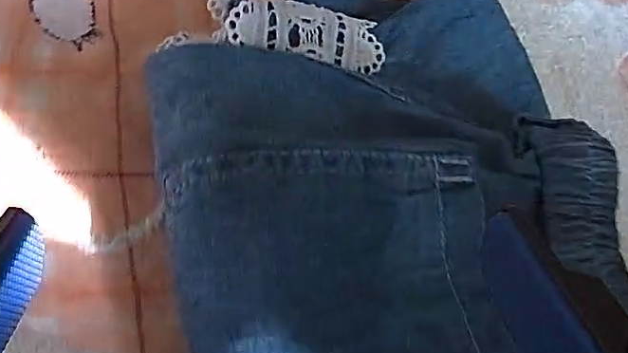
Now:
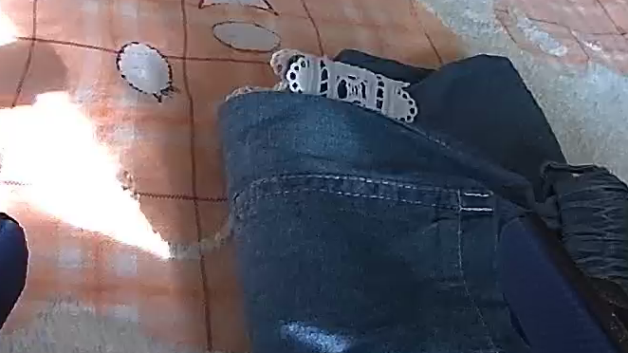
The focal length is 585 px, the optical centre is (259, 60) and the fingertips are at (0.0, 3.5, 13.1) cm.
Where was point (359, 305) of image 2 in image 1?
[318, 310]
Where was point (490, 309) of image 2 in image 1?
[471, 297]
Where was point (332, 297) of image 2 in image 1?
[285, 304]
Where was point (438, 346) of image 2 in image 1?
out of view
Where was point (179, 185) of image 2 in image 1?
[102, 158]
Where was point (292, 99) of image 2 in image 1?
[232, 53]
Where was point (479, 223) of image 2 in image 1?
[460, 196]
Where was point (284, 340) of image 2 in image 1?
out of view
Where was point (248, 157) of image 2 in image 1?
[179, 127]
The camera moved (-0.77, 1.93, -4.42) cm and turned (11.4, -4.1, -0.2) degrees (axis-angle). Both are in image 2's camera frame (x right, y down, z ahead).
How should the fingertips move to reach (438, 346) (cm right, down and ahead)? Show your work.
Same point in image 1: out of view, so can't triangulate
Depth ≈ 15.5 cm
Right of the camera ≈ 5.4 cm
Down from the camera ≈ 8.6 cm
From the fingertips = (right, down, depth) - fingertips = (5.4, 8.6, 15.5) - (0.0, 3.5, 13.1) = (5.4, 5.1, 2.4) cm
Between the fingers? no
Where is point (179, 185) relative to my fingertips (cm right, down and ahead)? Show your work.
Same point in image 1: (102, 158)
Lens distortion: small
Corrected for the turn = (102, 158) rotated by (-11.4, 4.1, 0.2) degrees = (138, 280)
Disparity in y = 280 - 185 = 95 px
Pixels from centre = 280 - 60 = 220 px
Depth = (focal length × move down - pixels from centre × move ahead) / disparity = (585 × 1.93 - 220 × (-4.42)) / 95 = (1129.05 - (-972.4)) / 95 = 2101.45 / 95 = 22.1 cm
Right of the camera = (x - centre x) × depth / focal length = (179 - 259) × 22.1 / 585 = -3.0 cm
Down from the camera = (y - centre y) × depth / focal length = (185 - 60) × 22.1 / 585 = 4.7 cm
From the fingertips = (right, down, depth) - fingertips = (-3.0, 4.7, 22.1) - (0.0, 3.5, 13.1) = (-3.0, 1.2, 9.0) cm
Between the fingers? no
